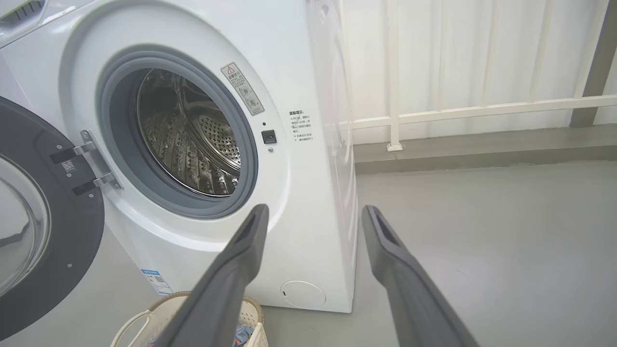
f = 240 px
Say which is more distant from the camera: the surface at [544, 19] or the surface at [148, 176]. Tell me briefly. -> The surface at [544, 19] is the farther one.
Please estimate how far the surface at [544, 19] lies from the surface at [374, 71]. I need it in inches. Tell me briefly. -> 26.5 inches or so.
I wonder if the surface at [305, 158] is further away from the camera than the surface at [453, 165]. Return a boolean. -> false
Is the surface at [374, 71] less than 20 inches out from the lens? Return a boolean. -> false
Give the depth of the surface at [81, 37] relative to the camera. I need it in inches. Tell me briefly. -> About 14.9 inches.
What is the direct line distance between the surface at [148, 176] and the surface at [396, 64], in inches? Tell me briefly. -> Close to 42.2 inches.
